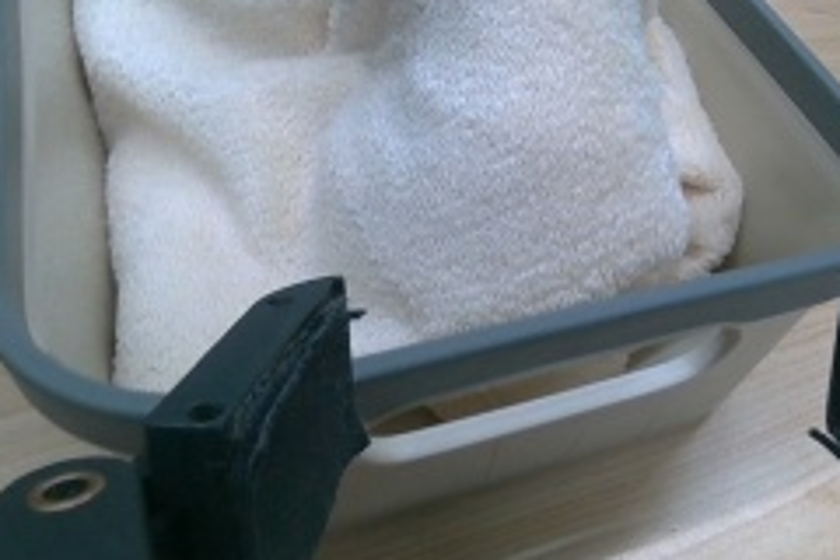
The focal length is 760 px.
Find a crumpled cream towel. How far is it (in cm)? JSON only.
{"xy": [474, 127], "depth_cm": 16.0}
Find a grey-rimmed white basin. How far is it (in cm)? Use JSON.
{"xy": [15, 337], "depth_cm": 11.8}
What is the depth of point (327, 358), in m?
0.09
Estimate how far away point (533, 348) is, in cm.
13.5
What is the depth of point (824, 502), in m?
0.22
